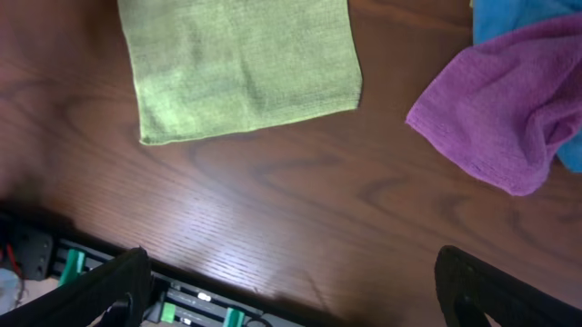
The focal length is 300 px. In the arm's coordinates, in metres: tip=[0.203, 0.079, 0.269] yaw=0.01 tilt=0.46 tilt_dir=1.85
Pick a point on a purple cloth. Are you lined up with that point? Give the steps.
Purple cloth: at (496, 113)
Going straight down, the gripper lands at: (318, 193)
Offset right in the image: about 0.182 m
Offset up in the image: about 0.088 m
Image right, in the arm's axes = (cos(yaw), sin(yaw)) = (cos(0.01), sin(0.01)) = (1.000, 0.010)
Image up, in the arm's axes = (-sin(yaw), cos(yaw)) = (-0.010, 1.000)
Move = offset right * image right + offset up * image up = 0.182 * (1.000, 0.010) + 0.088 * (-0.010, 1.000) = (0.181, 0.090) m
Goal = tip + move = (0.203, 0.079) + (0.181, 0.090) = (0.384, 0.169) m
Distance to move = sqrt(0.181^2 + 0.090^2) = 0.202 m
Lined up (within 0.02 m)? 0.202 >= 0.02, so no
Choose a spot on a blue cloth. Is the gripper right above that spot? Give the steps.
Blue cloth: at (500, 14)
Going straight down, the gripper lands at: (318, 193)
Offset right in the image: about 0.196 m
Offset up in the image: about 0.197 m
Image right, in the arm's axes = (cos(yaw), sin(yaw)) = (cos(0.01), sin(0.01)) = (1.000, 0.010)
Image up, in the arm's axes = (-sin(yaw), cos(yaw)) = (-0.010, 1.000)
Move = offset right * image right + offset up * image up = 0.196 * (1.000, 0.010) + 0.197 * (-0.010, 1.000) = (0.194, 0.199) m
Goal = tip + move = (0.203, 0.079) + (0.194, 0.199) = (0.397, 0.278) m
Distance to move = sqrt(0.194^2 + 0.199^2) = 0.278 m
Lined up (within 0.02 m)? 0.278 >= 0.02, so no
